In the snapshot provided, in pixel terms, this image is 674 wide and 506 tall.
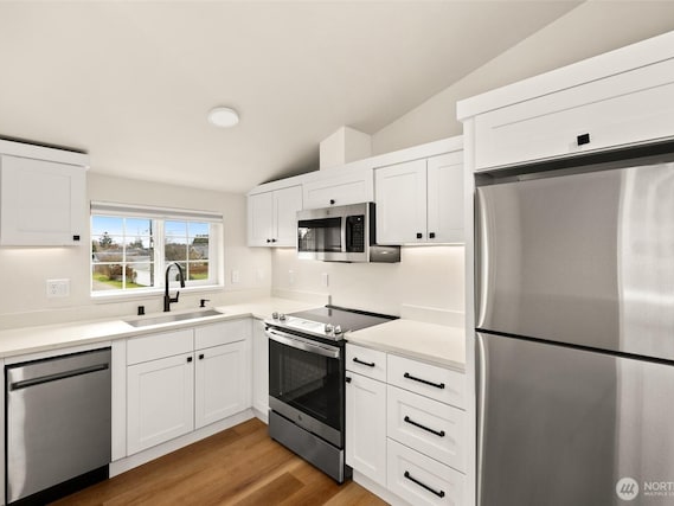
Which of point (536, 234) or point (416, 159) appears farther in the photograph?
point (416, 159)

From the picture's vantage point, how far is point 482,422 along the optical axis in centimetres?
140

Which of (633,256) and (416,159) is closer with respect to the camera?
(633,256)

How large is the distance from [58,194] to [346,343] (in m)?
2.14

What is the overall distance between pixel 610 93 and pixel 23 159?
3075 millimetres

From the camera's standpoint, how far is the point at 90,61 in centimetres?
177

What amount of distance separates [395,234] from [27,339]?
7.67 ft

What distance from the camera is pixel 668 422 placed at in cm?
102

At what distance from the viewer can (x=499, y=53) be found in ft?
6.77

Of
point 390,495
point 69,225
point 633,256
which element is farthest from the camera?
point 69,225

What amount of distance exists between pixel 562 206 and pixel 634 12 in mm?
1262

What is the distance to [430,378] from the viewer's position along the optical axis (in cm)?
171

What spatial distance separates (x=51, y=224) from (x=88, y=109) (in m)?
0.79

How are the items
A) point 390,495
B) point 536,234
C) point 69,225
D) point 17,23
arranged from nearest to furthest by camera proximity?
point 536,234
point 17,23
point 390,495
point 69,225

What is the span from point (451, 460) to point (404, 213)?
1.39m

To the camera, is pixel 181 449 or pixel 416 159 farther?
pixel 181 449

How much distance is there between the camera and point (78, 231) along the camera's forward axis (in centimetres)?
236

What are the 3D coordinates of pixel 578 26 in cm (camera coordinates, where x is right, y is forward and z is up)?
(131, 177, 122)

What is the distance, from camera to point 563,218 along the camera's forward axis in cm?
120

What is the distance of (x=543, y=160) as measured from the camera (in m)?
1.28

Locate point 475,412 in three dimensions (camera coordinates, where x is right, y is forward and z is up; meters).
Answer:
(0.61, 1.45, -0.70)

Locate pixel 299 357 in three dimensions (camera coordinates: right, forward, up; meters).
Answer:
(-0.26, 2.36, -0.73)

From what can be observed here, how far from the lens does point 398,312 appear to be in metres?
2.61
